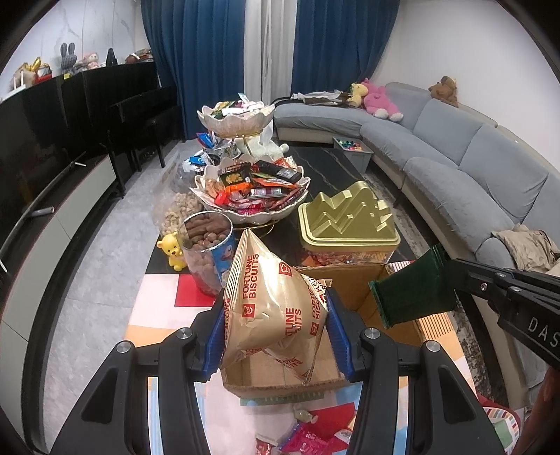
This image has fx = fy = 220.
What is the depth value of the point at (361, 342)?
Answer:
0.073 m
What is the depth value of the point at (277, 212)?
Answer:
0.433 m
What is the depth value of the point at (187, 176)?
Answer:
0.531 m
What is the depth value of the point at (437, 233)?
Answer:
0.924 m
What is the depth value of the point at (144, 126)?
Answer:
1.385 m
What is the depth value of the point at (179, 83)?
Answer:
1.777 m
